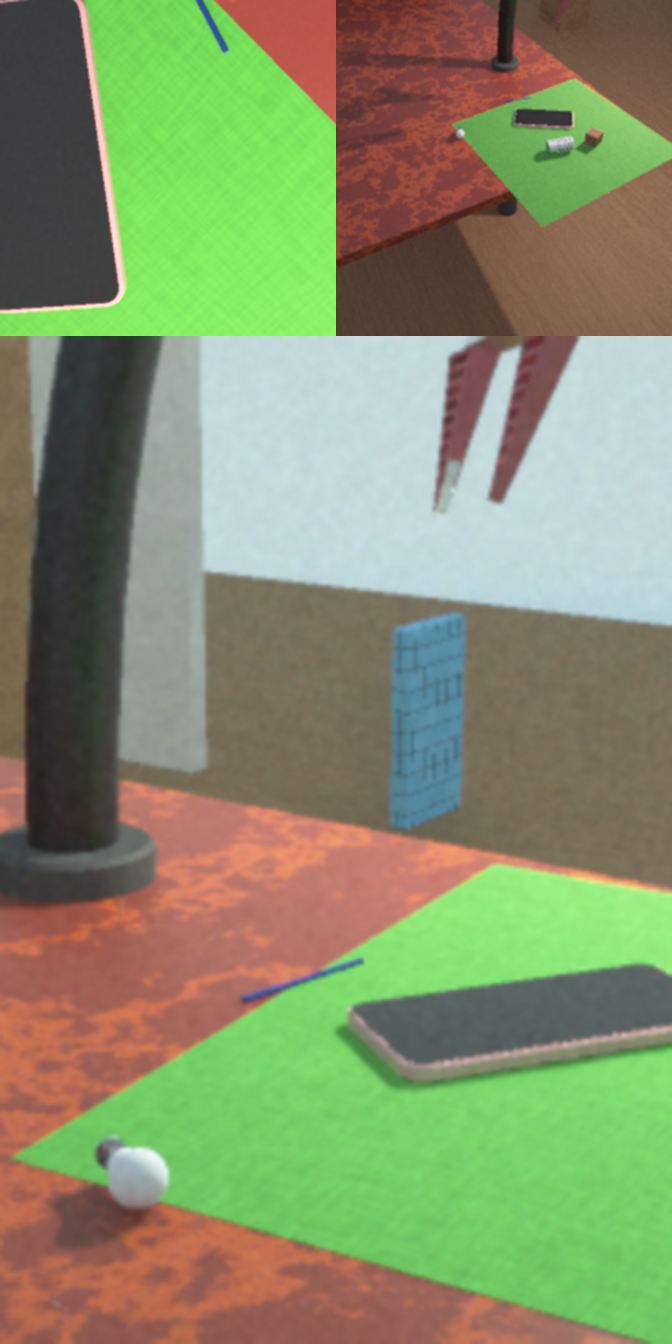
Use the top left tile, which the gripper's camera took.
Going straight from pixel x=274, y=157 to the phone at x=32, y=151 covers 0.12 m.
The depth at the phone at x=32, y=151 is 0.33 m.
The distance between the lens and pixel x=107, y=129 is 0.33 m.
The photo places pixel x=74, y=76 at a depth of 0.32 m.
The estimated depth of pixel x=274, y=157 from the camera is 0.32 m.
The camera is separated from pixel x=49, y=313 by 0.35 m.
